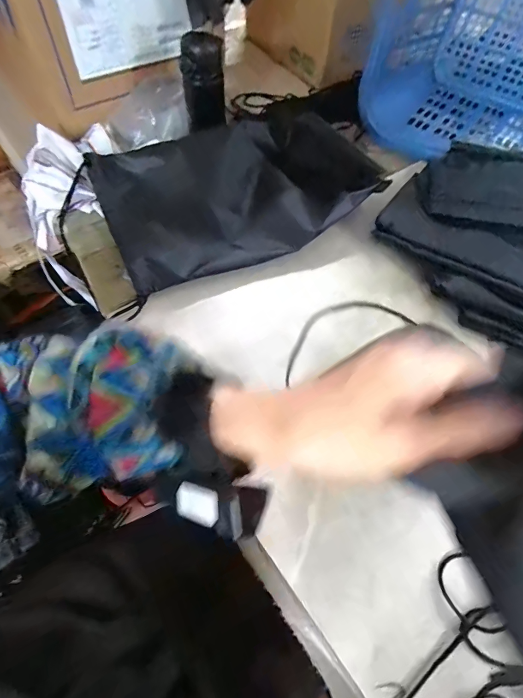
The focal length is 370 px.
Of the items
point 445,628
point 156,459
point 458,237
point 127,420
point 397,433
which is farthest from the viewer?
point 458,237

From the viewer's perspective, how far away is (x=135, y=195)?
1.862 feet

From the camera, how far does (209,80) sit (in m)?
0.573

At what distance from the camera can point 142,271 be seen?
457 millimetres

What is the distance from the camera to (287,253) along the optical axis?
0.523 meters

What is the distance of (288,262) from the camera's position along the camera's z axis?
518mm

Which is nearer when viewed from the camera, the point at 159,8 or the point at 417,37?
the point at 159,8

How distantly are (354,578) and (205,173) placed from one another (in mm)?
568

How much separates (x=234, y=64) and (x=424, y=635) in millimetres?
986

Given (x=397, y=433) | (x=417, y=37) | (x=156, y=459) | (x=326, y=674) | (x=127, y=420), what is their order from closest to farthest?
(x=397, y=433)
(x=127, y=420)
(x=156, y=459)
(x=326, y=674)
(x=417, y=37)

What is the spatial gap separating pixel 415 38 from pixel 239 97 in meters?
0.341

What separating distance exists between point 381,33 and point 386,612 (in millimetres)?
823

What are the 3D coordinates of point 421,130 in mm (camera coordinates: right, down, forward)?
(300, -407, 707)

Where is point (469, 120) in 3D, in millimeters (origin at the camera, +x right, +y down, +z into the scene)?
(414, -454, 754)

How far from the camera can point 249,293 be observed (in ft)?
1.683

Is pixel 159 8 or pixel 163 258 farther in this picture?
pixel 159 8

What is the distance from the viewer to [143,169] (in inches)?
22.43

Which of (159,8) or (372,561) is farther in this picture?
(159,8)

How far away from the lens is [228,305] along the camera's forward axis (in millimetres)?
511

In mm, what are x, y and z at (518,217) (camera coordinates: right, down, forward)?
(370, -189, 543)

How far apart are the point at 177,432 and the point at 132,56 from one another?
61.0 centimetres

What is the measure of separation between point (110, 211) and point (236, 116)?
11.72 inches

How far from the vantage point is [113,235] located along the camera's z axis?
542 mm
